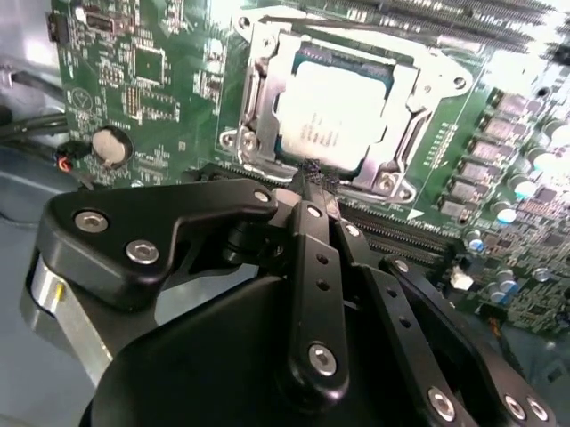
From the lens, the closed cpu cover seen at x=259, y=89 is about 0.160 m away.
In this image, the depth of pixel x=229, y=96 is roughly 0.171 m.
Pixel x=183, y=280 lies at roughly 0.097 m from the camera.
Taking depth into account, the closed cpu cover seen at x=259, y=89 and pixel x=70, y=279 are 0.118 m apart.
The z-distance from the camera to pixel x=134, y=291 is 0.068 m.
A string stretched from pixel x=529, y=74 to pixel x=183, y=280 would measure 0.150 m.
